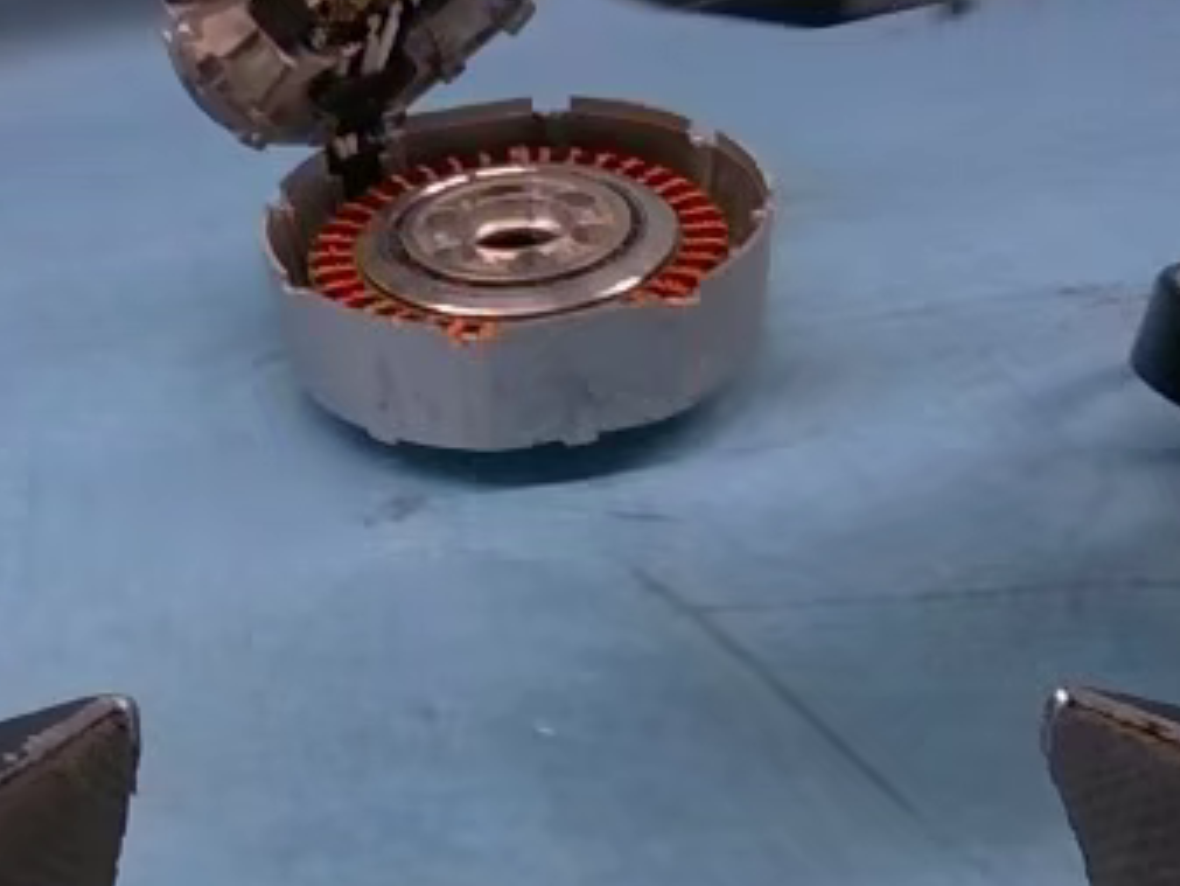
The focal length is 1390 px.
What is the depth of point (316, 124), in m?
0.278
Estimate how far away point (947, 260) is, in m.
0.301
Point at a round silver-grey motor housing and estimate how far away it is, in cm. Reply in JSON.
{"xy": [540, 281], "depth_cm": 24.9}
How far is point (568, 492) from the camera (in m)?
0.247
